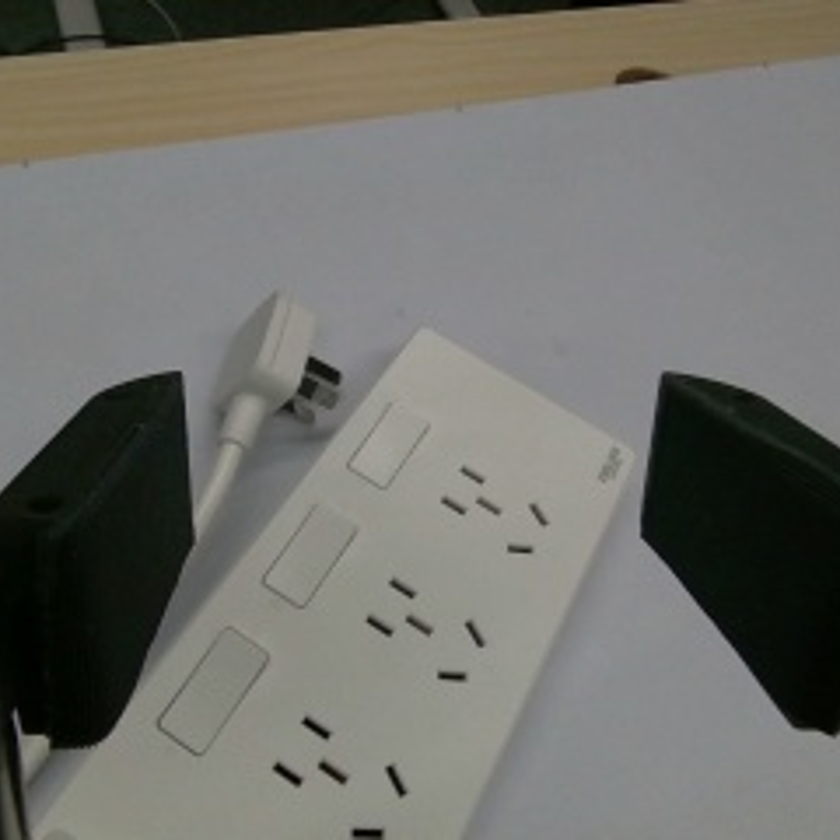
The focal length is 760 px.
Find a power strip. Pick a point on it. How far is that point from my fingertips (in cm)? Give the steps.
Where the fingertips would meet: at (439, 434), depth ≈ 11.2 cm
Power strip: at (316, 726), depth ≈ 19.0 cm
Forward = object depth − fingertip depth = 19.0 − 11.2 = 7.8 cm
Right of the fingertips ≈ -2.4 cm
Down from the fingertips ≈ 7.5 cm
Total distance = √(forward² + right² + down²) = √(7.8² + (-2.4)² + 7.5²) = 11.1 cm
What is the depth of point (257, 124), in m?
0.368
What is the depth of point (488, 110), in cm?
37.0
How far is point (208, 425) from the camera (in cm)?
25.6
